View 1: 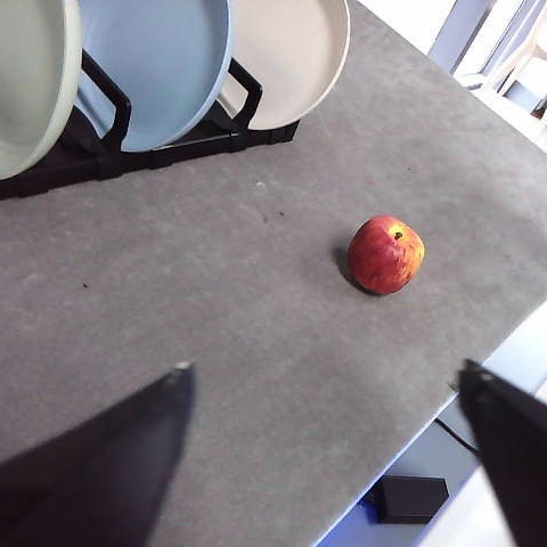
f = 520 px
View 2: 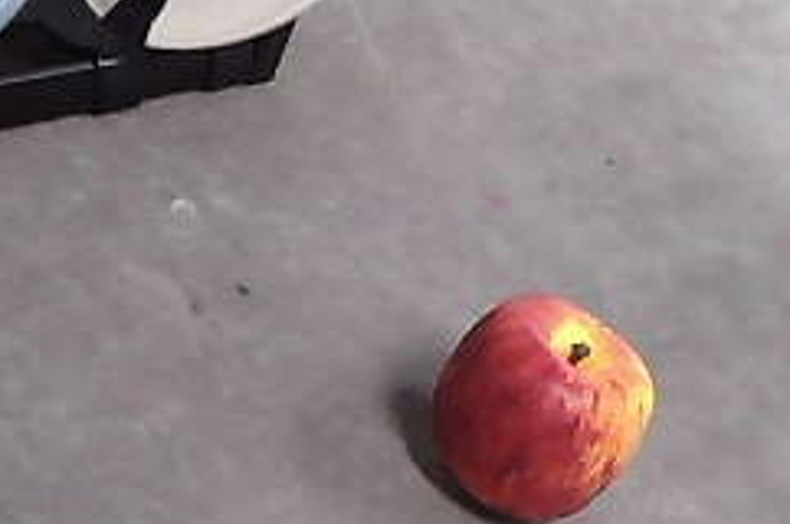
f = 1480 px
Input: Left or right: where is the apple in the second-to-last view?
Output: Right
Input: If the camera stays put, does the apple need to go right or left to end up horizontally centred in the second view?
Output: Left
